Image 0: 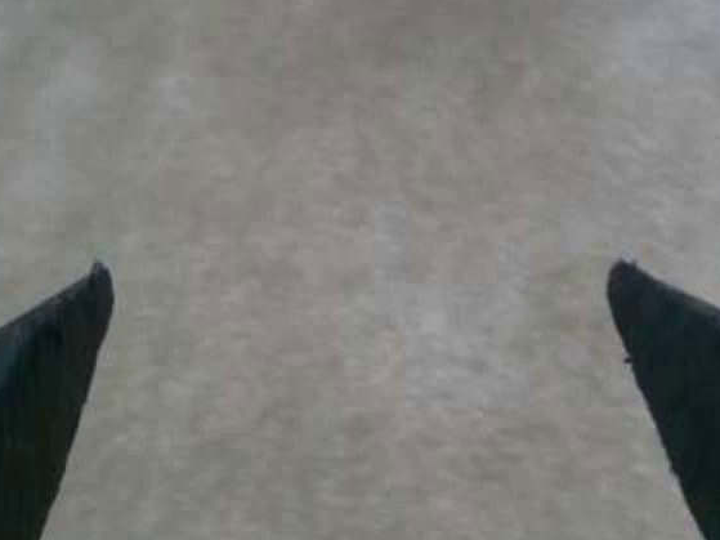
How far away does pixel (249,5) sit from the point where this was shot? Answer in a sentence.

In camera coordinates, pixel (249,5) has a depth of 601 mm.

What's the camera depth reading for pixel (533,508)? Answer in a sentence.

The camera sees pixel (533,508) at a depth of 317 mm.

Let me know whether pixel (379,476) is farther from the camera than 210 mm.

Yes

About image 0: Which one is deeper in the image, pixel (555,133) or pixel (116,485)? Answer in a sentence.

Given pixel (116,485) and pixel (555,133), the farther one from the lens is pixel (555,133).

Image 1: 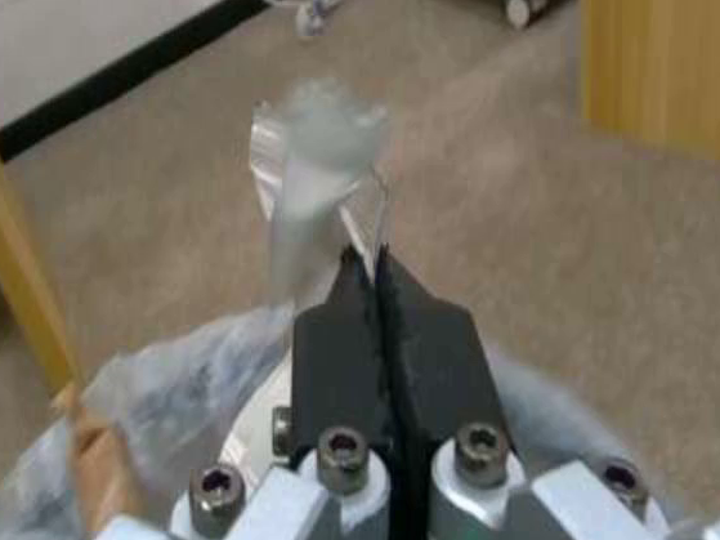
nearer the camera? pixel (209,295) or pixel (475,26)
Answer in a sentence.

Comparing pixel (209,295) with pixel (475,26), the nearer to the camera is pixel (209,295).

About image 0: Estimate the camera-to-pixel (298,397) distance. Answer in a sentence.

Along the camera's viewing axis, pixel (298,397) is 374 mm out.

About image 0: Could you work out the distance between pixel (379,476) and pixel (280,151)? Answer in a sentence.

In the real scene, pixel (379,476) and pixel (280,151) are separated by 225 mm, point to point.

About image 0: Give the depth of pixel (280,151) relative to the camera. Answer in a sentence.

Pixel (280,151) sits 488 mm from the camera.

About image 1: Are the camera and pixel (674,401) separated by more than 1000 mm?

No

